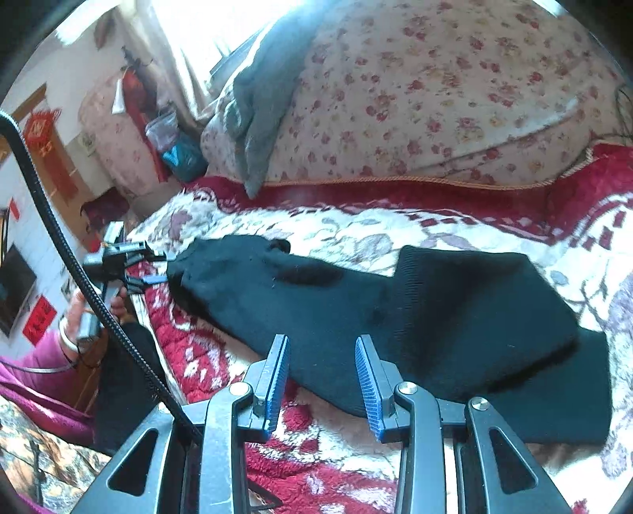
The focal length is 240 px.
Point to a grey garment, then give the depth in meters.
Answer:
[261,99], 0.557 meters

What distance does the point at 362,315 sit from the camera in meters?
0.199

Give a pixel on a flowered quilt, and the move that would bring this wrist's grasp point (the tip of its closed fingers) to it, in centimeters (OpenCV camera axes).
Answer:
(435, 99), offset (21.7, -37.3, 19.4)

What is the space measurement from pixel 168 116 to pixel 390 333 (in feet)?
4.418

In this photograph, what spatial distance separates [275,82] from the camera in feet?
1.668

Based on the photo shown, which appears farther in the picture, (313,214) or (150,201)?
(150,201)

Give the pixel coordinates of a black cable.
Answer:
(56, 231)

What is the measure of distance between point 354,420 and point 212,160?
1.120 m

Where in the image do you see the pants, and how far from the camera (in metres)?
(455,301), 0.157 metres

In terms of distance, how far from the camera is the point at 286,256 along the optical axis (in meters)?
0.276

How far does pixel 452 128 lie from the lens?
31.8 centimetres

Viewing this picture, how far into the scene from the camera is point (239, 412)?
0.070 metres

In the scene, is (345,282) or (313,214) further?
(313,214)

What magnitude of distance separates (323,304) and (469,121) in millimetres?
395

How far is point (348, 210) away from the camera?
42.2 cm

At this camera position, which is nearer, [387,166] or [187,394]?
[187,394]

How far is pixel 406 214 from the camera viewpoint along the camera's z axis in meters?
0.340

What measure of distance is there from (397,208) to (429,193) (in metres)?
0.077

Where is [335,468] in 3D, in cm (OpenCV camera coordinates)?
(1.2, 13.5, 13.5)

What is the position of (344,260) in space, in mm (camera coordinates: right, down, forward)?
(30, -21, 282)

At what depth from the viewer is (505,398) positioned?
4.49 inches
